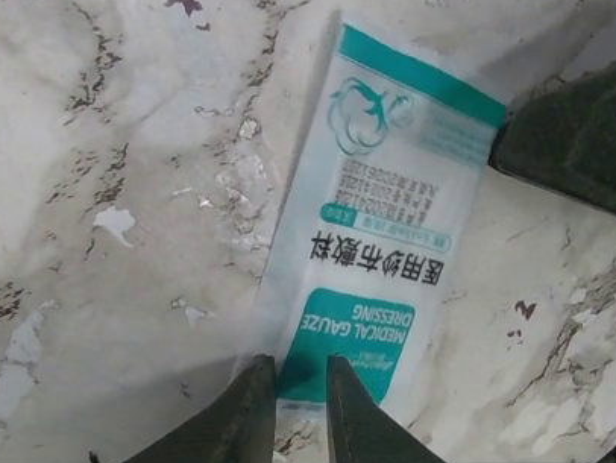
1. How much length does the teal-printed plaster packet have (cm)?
Around 9.5 centimeters, longest side.
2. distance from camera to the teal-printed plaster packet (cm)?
The teal-printed plaster packet sits about 15.2 centimeters away.
